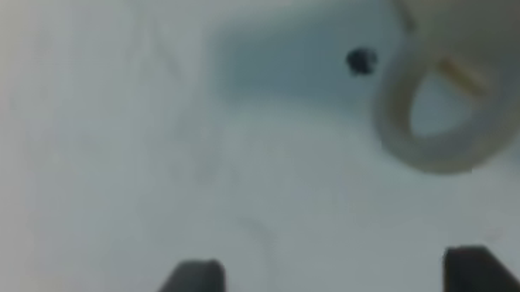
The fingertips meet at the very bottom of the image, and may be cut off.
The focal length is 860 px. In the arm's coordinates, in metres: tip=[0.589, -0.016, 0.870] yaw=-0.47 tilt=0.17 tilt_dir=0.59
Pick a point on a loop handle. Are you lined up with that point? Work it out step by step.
Loop handle: pixel (450, 113)
Where the gripper would land: (254, 88)
Offset right in the picture ≈ 0.052 m
Offset up in the picture ≈ -0.008 m
Picture right, in the arm's axes = (cos(yaw), sin(yaw)) = (cos(-0.47), sin(-0.47)) = (0.892, -0.453)
Picture up, in the arm's axes = (-sin(yaw), cos(yaw)) = (0.453, 0.892)
Move = offset right × picture right + offset up × picture up = 0.052 × (0.892, -0.453) + (-0.008) × (0.453, 0.892) = (0.043, -0.031) m
Target = tip + move = (0.589, -0.016) + (0.043, -0.031) = (0.632, -0.047) m
Length of the move = √(0.043² + (-0.031)²) = 0.053 m
Lined up (within 0.02 m)? 0.053 ≥ 0.02, so no
